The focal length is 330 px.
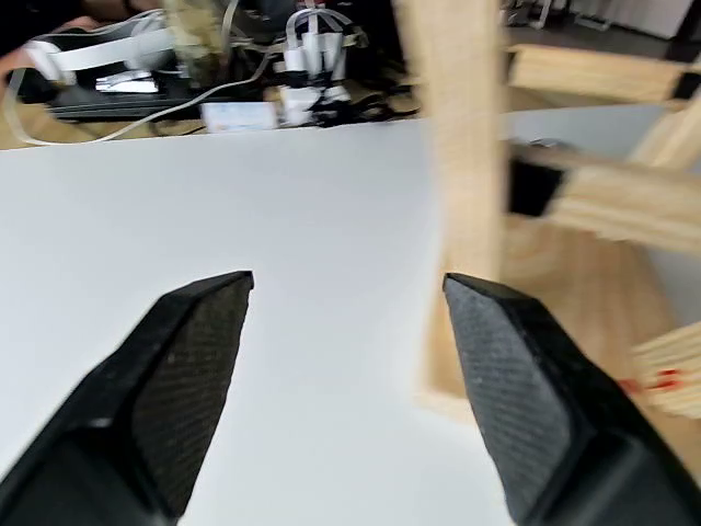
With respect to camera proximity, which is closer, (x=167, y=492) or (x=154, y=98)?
(x=167, y=492)

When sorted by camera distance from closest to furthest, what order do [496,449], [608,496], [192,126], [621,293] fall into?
[608,496]
[496,449]
[621,293]
[192,126]

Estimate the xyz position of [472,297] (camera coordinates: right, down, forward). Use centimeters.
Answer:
(3.1, 0.6, 8.2)

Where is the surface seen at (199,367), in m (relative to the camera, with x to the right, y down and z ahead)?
(-0.031, 0.020, 0.069)

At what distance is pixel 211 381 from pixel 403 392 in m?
0.145

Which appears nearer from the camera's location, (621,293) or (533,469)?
(533,469)

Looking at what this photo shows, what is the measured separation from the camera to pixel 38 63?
0.479 meters

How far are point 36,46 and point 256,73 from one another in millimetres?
326

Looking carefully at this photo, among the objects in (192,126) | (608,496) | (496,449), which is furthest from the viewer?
(192,126)

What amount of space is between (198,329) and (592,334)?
0.859 feet

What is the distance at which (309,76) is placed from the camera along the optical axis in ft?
1.679

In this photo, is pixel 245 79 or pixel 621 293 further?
pixel 245 79

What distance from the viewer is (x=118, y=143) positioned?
0.420 metres

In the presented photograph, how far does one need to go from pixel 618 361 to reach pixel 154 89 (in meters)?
0.622

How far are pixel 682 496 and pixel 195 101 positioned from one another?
1.917 ft

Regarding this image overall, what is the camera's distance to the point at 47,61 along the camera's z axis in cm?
47.8

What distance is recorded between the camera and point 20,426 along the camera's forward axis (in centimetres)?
17.8

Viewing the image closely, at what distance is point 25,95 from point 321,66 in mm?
468

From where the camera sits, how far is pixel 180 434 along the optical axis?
0.204 feet

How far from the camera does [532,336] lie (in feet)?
0.200

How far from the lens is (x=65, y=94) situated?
1.593 feet

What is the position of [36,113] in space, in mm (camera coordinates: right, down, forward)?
(-452, -229, 474)

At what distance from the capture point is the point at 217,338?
0.255 feet
